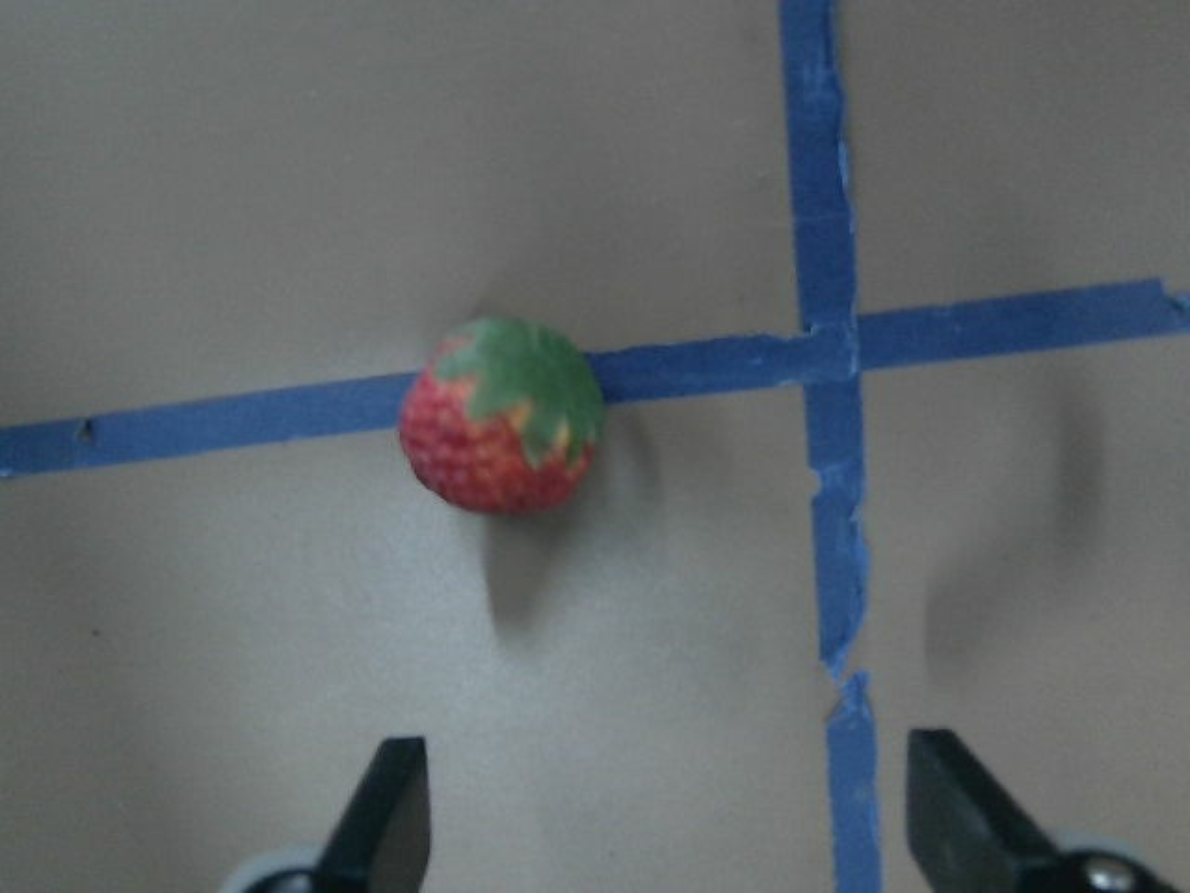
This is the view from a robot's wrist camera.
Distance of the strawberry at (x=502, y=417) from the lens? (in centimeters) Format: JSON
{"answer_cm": 13.8}
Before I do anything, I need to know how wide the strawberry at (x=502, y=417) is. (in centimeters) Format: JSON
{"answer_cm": 3.2}
